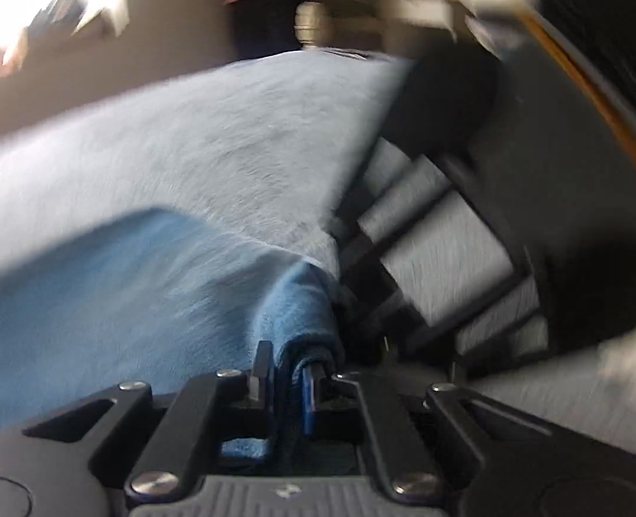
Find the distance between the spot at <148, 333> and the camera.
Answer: The depth is 19.6 cm.
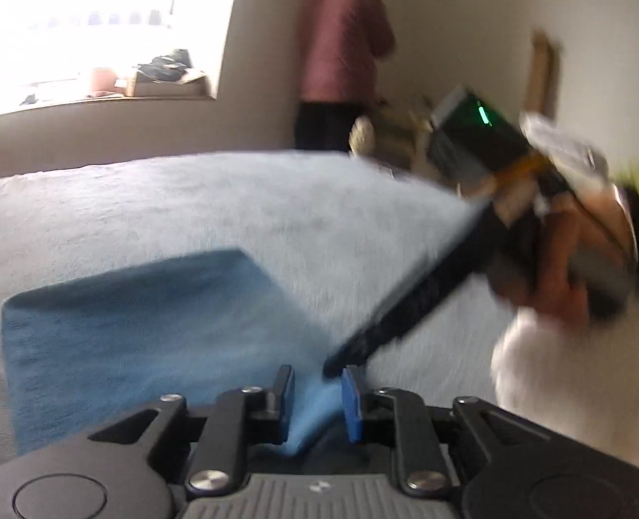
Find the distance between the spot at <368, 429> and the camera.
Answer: The depth is 9.3 cm.
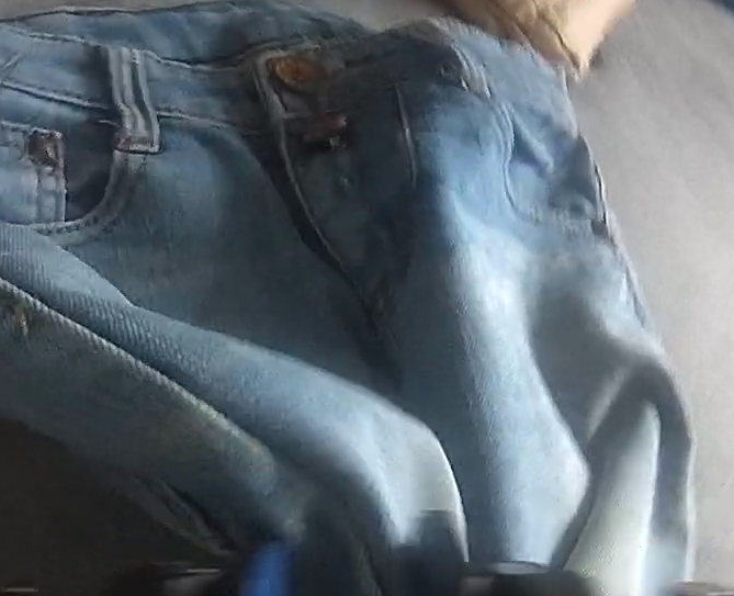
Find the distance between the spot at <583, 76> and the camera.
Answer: The depth is 51.1 cm.
